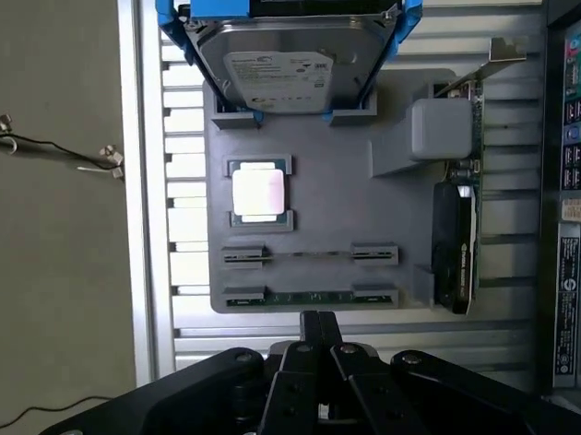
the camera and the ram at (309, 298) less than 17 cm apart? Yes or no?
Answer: no
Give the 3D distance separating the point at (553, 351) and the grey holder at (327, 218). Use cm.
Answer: about 22.8 cm
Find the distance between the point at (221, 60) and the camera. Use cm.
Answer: about 19.8 cm
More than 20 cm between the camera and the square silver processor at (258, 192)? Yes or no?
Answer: yes
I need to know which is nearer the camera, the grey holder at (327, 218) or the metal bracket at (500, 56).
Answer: the metal bracket
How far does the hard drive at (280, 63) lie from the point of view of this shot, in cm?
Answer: about 20.4 cm
